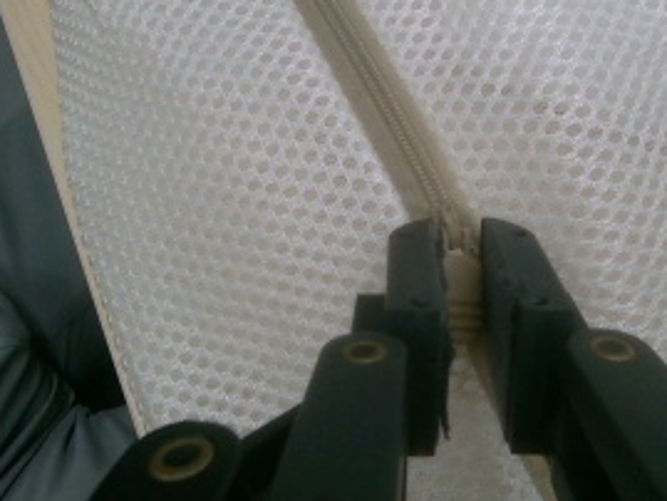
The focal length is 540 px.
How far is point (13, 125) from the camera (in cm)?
23.6
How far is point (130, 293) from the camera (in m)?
0.117
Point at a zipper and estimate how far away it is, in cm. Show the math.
Pixel: (378, 95)
Endpoints: (352, 102), (398, 77)
Span in pixels = √((398 − 352)² + (102 − 77)²) = 52 px
Actual span ≈ 1.2 cm
Depth = focal length × actual span ÷ span in pixels = 540 × 1.2 ÷ 52 = 12.5 cm
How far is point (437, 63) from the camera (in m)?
0.118
